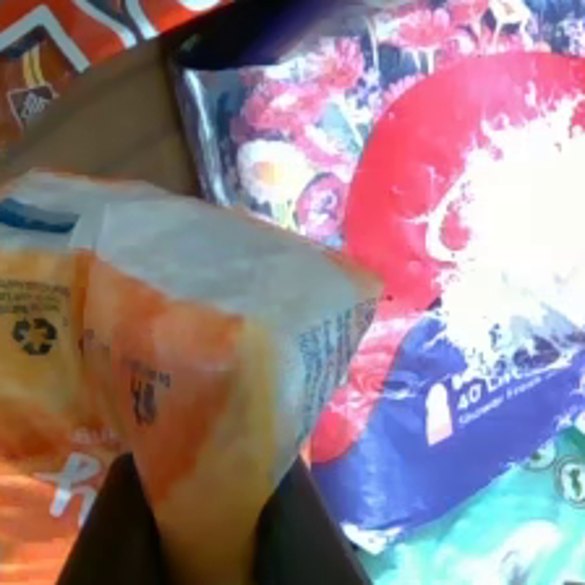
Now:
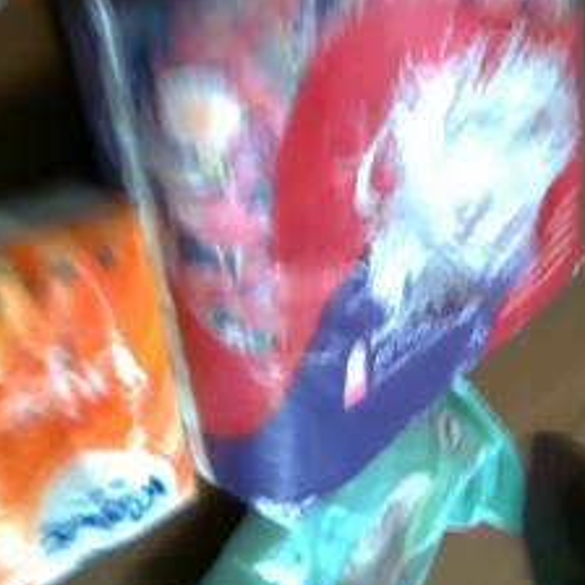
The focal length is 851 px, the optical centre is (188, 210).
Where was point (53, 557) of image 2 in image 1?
hidden
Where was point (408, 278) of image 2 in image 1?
[495, 326]
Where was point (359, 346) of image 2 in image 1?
[438, 387]
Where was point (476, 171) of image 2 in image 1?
[563, 225]
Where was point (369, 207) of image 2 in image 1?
[440, 261]
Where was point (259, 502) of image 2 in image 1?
[346, 528]
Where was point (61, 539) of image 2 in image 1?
hidden
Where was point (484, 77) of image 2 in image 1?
[573, 136]
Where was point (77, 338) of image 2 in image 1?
hidden
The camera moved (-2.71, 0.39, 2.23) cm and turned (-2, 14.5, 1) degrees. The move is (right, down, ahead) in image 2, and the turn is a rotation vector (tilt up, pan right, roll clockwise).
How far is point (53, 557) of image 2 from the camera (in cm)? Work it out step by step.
In image 1: hidden, so can't triangulate
Depth ≈ 16.6 cm
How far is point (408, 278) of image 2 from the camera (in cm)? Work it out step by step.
In image 1: (495, 326)
Lens distortion: small
With the camera's turn undone = (495, 326) rotated by (2, -14.5, -1) degrees = (268, 287)
Parallax in x = 268 - 408 = -140 px
Pixels from centre = 268 - 188 = 80 px
Depth = (focal length * move right - pixels from centre * move ahead) / parallax = (851 * (-2.71) - 80 * 2.23) / (-140) = (-2306.21 - 178.4) / (-140) = -2484.61 / (-140) = 17.7 cm
